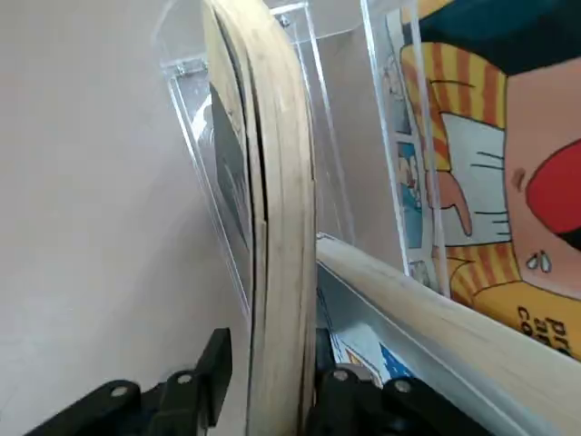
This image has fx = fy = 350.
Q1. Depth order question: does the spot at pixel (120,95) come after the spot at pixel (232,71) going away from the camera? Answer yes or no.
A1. yes

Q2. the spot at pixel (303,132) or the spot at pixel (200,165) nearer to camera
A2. the spot at pixel (303,132)

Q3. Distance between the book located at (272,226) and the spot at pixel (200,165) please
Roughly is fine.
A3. 22 centimeters

